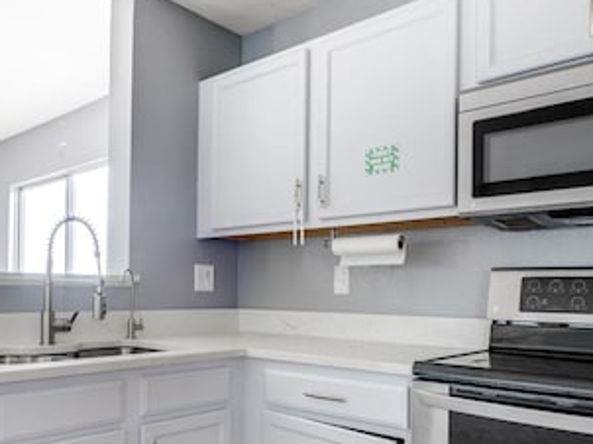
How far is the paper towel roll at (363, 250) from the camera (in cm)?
218.2
